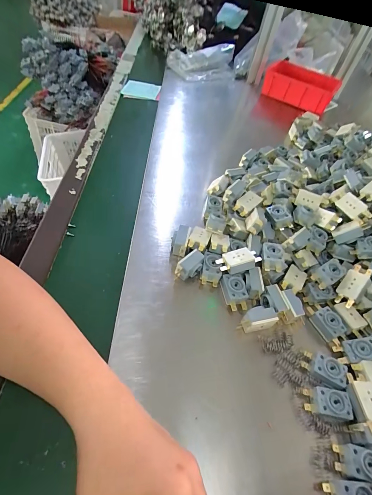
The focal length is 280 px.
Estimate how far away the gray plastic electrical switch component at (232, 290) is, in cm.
36.9
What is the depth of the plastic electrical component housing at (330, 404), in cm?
30.3
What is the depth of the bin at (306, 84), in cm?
80.8
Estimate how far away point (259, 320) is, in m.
0.339
